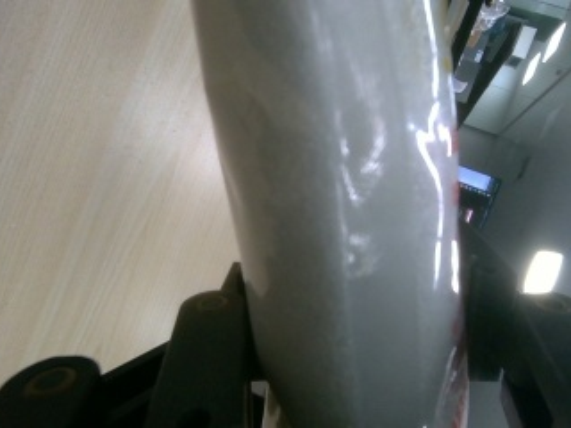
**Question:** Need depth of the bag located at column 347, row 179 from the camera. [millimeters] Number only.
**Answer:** 59

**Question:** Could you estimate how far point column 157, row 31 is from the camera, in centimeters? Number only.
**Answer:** 21.6

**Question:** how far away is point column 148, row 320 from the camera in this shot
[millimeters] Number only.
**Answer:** 331

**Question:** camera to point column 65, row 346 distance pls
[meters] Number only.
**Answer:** 0.246

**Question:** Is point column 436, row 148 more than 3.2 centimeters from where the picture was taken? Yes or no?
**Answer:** Yes.

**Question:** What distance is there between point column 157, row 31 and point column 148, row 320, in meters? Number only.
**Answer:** 0.224

